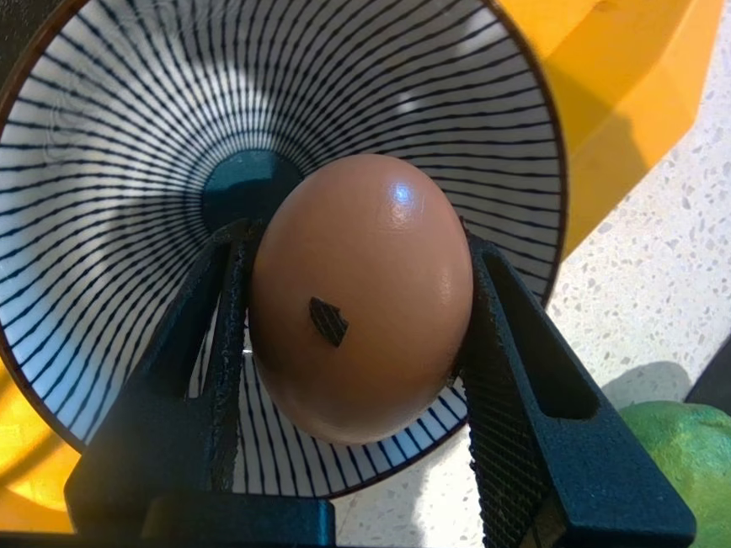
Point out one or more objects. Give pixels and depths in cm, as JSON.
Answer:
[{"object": "egg", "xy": [361, 299], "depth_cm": 9.0}, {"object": "lime", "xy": [706, 472], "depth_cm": 20.0}, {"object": "blue-striped bowl", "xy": [112, 178], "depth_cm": 10.8}]

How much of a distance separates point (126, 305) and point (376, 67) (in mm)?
78

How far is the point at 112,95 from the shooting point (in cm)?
9.6

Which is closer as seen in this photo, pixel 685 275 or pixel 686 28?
pixel 686 28

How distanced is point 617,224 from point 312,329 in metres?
0.162

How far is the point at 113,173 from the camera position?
108 mm

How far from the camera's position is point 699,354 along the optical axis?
25.5cm

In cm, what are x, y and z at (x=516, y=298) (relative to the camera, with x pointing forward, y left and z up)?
(10.1, -2.7, -0.4)

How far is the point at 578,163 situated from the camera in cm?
16.3

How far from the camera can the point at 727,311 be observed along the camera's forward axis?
0.251m

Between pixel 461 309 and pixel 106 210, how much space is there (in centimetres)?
7.6

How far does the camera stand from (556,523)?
0.230 feet

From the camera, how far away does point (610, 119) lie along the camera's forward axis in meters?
0.162

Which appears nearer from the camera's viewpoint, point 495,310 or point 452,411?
point 495,310

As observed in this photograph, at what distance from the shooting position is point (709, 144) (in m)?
0.217

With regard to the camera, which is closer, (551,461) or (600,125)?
(551,461)

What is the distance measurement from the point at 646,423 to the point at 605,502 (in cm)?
16.5

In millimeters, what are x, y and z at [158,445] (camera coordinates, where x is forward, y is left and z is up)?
(70, 28, -23)
